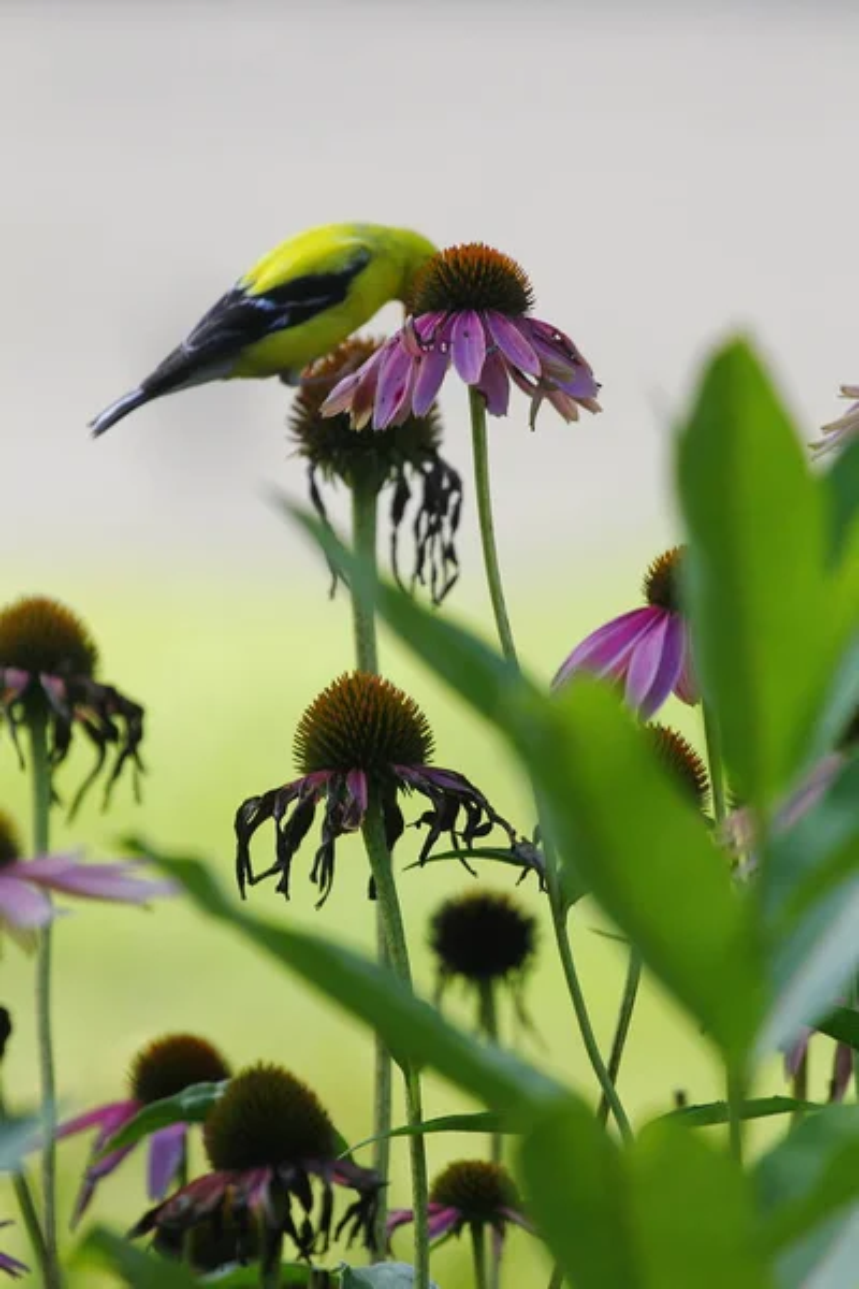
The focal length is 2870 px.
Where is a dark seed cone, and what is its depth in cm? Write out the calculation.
Pixel: (361, 729)
Endpoints: (297, 731), (428, 725)
Span in pixels = sqrt((428 - 297)^2 + (731 - 725)^2) = 131 px
Actual span: about 3.3 cm
Distance from the camera = focal length * actual span / span in pixels = 2870 * 3.3 / 131 = 72.3 cm
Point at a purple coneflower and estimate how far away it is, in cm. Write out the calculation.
Pixel: (355, 770)
Endpoints: (237, 826), (430, 755)
Span in pixels = sqrt((430 - 237)^2 + (826 - 755)^2) = 206 px
Actual span: about 5.1 cm
Distance from the camera = focal length * actual span / span in pixels = 2870 * 5.1 / 206 = 71.1 cm
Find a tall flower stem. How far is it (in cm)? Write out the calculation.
Pixel: (372, 664)
Endpoints: (359, 478), (385, 1244)
Span in pixels = sqrt((385 - 359)^2 + (1244 - 478)^2) = 766 px
Actual span: about 23.7 cm
Distance from the camera = focal length * actual span / span in pixels = 2870 * 23.7 / 766 = 88.8 cm
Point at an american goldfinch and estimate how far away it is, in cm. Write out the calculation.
Pixel: (288, 310)
Endpoints: (91, 426), (417, 233)
Span in pixels = sqrt((417 - 91)^2 + (426 - 233)^2) = 379 px
Actual span: about 12.9 cm
Distance from the camera = focal length * actual span / span in pixels = 2870 * 12.9 / 379 = 97.7 cm
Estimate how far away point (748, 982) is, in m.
0.381
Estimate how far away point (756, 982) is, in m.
0.382
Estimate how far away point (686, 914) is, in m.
0.380
